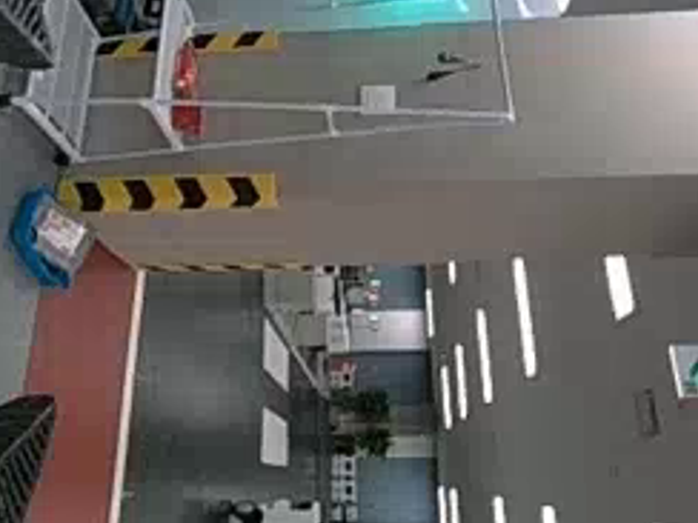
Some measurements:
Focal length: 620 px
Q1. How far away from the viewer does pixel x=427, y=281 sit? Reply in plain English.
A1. Along the camera's viewing axis, pixel x=427, y=281 is 14.14m out.

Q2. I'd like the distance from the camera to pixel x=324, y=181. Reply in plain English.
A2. Pixel x=324, y=181 appears at a camera distance of 2.14m.

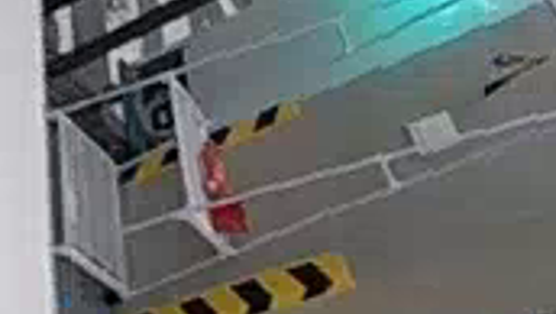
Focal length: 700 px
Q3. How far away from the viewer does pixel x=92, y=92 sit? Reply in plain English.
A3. Along the camera's viewing axis, pixel x=92, y=92 is 2.80m out.

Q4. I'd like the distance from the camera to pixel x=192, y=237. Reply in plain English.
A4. Pixel x=192, y=237 appears at a camera distance of 2.36m.

